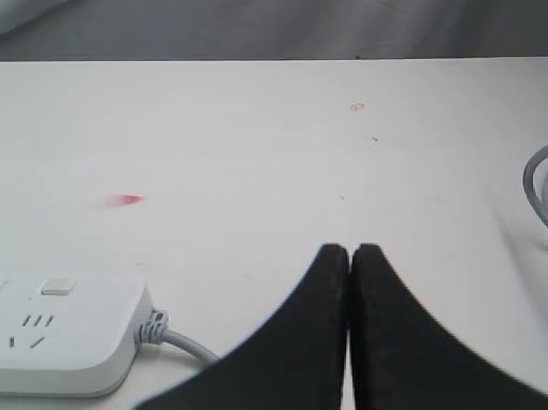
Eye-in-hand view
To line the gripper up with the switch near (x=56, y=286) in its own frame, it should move 16.9 centimeters left and 10.5 centimeters down.
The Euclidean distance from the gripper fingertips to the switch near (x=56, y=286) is 26.3 centimeters.
